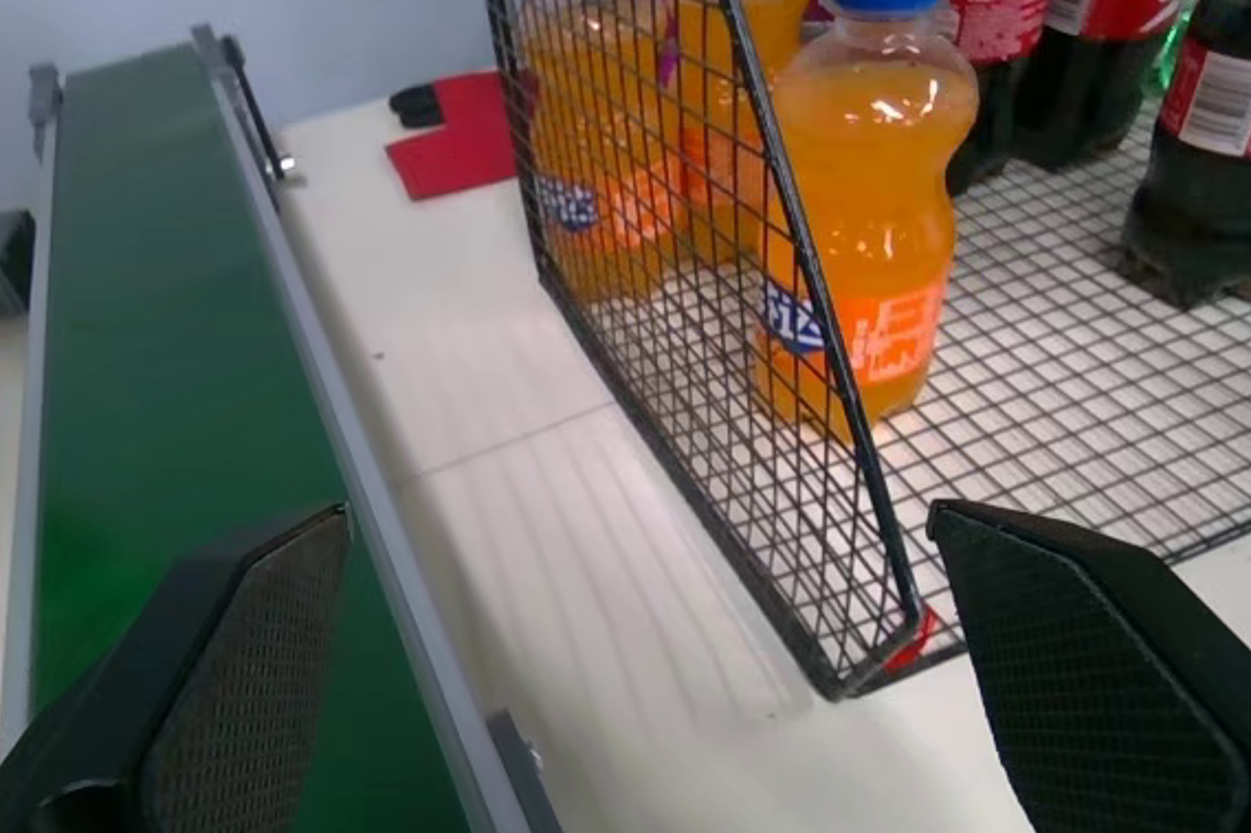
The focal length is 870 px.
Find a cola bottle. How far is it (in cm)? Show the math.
Pixel: (1194, 229)
Endpoints: (1196, 7), (1196, 302)
Span in the image = 302 - 7 = 295 px
Physical span ~ 10.5 cm
Depth = focal length * physical span / span in the image = 870 * 10.5 / 295 = 31.0 cm
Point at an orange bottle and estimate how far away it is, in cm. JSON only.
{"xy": [878, 100], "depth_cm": 23.2}
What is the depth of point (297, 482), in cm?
23.1
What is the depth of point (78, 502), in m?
0.238
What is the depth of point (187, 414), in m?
0.260
